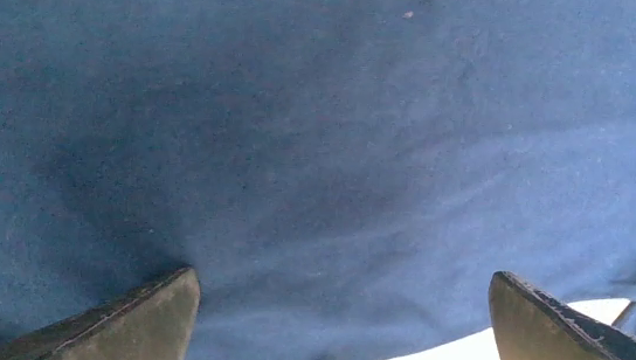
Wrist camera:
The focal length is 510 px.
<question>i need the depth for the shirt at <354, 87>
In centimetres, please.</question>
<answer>13.1 cm</answer>
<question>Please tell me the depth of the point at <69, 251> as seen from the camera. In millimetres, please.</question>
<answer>130 mm</answer>
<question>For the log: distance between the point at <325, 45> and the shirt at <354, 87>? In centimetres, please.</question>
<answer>1.5 cm</answer>
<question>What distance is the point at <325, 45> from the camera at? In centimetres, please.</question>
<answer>12.2 cm</answer>
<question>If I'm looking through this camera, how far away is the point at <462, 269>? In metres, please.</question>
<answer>0.195 m</answer>
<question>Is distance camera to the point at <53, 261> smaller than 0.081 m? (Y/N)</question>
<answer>N</answer>
